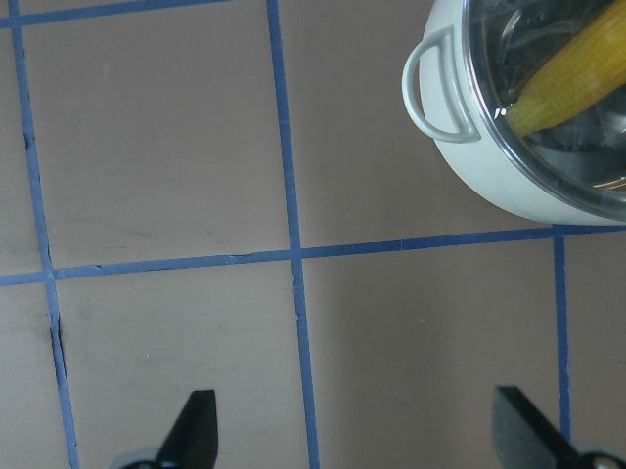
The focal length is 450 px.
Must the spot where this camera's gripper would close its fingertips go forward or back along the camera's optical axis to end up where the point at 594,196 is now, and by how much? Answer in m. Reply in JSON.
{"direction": "forward", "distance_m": 0.122}

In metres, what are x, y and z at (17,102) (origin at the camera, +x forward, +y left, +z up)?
(0.419, 0.280, 0.123)

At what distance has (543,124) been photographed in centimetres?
33.0

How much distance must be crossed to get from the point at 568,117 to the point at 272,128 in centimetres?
24.2

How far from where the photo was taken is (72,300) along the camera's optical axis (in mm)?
433

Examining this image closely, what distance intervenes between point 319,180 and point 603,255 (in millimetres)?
267

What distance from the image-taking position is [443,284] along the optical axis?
0.42m

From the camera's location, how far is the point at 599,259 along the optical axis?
410 millimetres

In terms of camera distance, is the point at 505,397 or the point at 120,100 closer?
the point at 505,397

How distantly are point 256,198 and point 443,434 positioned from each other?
0.28 meters

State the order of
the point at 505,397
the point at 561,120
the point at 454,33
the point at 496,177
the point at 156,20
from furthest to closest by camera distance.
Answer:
the point at 156,20
the point at 561,120
the point at 496,177
the point at 454,33
the point at 505,397

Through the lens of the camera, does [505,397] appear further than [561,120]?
No

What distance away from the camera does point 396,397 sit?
0.43 metres

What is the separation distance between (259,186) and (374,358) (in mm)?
194

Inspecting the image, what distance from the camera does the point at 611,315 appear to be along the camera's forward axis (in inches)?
16.30

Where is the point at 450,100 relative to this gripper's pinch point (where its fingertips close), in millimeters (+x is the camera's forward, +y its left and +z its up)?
(129, -73, 144)

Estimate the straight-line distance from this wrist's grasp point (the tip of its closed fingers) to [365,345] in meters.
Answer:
0.27

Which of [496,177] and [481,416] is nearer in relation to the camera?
[496,177]

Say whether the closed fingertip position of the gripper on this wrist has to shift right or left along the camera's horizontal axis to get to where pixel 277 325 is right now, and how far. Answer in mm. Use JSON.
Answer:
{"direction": "left", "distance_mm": 50}

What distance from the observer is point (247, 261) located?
0.42 meters

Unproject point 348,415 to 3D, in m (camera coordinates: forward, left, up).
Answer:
(0.432, -0.030, -0.174)

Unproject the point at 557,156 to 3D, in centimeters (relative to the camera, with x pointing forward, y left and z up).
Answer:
(35.7, -19.0, 6.1)

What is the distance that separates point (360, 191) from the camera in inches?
16.28

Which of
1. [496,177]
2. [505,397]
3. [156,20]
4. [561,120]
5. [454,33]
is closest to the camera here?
[505,397]

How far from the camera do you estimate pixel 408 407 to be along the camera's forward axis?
42.9 centimetres

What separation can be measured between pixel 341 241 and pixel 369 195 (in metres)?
0.05

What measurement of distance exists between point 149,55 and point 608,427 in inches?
21.63
